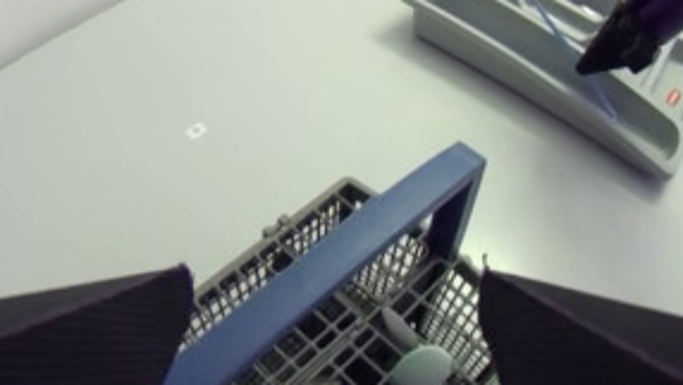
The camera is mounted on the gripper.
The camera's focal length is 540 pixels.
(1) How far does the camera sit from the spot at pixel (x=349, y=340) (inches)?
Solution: 10.5 inches.
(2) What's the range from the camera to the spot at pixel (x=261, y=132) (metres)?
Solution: 0.512 metres.
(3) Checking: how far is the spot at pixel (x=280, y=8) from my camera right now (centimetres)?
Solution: 63.9 centimetres.
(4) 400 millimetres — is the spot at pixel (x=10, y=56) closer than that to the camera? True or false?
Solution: False.
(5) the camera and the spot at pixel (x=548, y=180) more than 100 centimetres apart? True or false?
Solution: False.
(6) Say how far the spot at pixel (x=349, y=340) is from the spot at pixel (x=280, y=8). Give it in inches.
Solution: 19.1 inches.
